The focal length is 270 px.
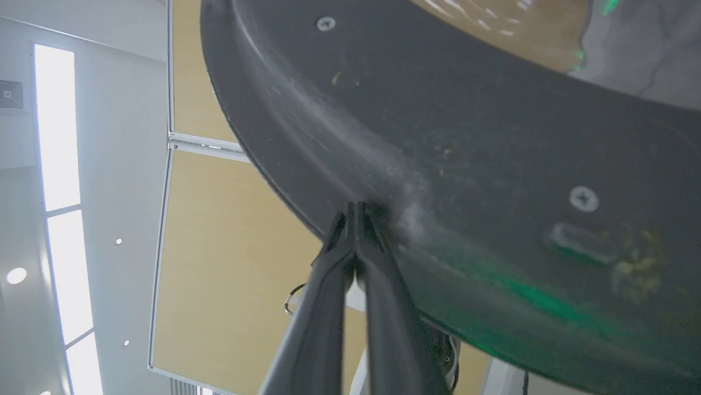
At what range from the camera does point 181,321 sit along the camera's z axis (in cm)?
95.1

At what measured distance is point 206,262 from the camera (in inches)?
37.26

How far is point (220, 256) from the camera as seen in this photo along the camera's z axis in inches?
37.15

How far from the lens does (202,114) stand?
100.1 centimetres

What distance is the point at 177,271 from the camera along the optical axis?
93.9cm

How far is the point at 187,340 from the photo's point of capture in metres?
0.953

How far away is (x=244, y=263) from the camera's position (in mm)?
932

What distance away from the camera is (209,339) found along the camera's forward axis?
3.104 ft
